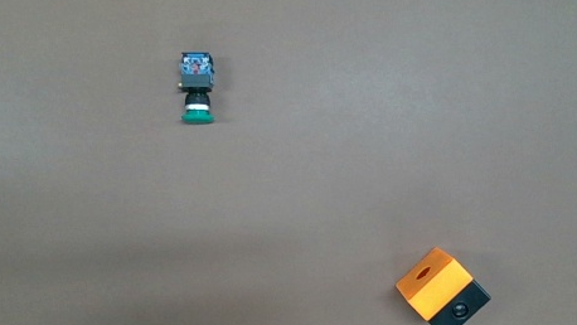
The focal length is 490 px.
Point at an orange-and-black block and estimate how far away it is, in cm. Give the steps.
Location: (439, 289)
Opposite edges: (417, 265), (467, 318)
Span in the image = sqrt((467 - 417)**2 + (318 - 265)**2) = 73 px
Real span ~ 8.6 cm
Distance from the camera = focal length * real span / span in the image = 490 * 8.6 / 73 = 57.7 cm
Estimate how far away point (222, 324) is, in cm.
63.7
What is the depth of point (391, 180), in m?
0.61
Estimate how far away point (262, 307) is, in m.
0.63
